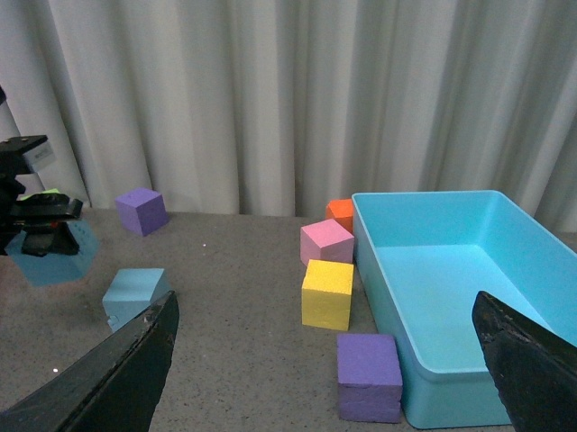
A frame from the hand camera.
- If a crop box centered on the blue block at (135,288) were slid until it was centered on the purple cube at (370,371), would it slide left or right?
= right
- Which way would you flick the blue block at (135,288), left or right from the camera's view, to shrink its gap to the yellow cube at (327,283)?
= right
- Moving sideways, through which edge could the teal bin at (431,247) leave the frame only after the longer trip: right or left?
= left
- To slide the teal bin at (431,247) to the nearest side edge of the photo, which way should it move, right or left?
= right
